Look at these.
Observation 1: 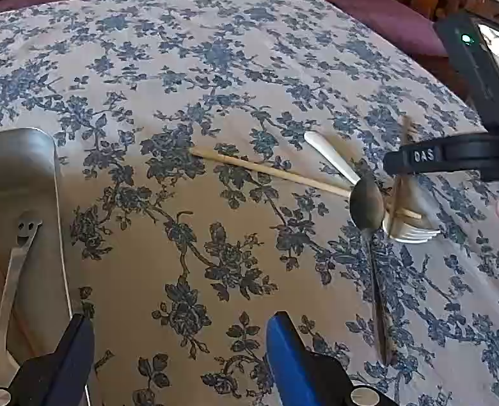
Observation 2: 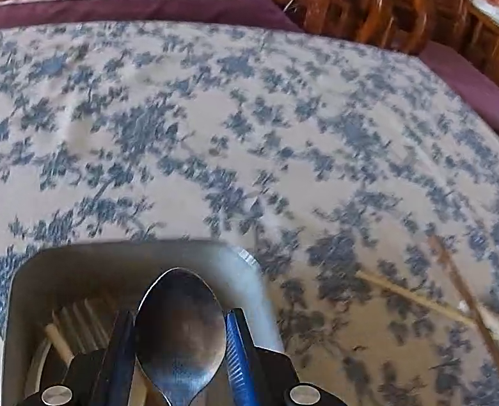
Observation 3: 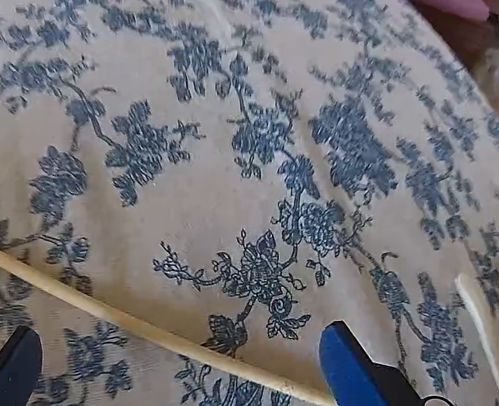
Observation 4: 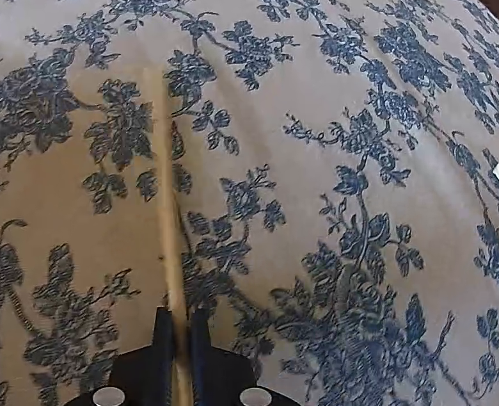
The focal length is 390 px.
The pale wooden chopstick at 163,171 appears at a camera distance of 15 cm.
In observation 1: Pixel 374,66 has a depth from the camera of 50 cm.
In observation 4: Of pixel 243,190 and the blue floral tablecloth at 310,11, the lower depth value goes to pixel 243,190.
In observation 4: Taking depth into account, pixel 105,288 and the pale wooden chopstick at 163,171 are 5 cm apart.
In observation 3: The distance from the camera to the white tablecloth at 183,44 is 21 cm.
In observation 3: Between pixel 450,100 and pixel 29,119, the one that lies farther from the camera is pixel 450,100.
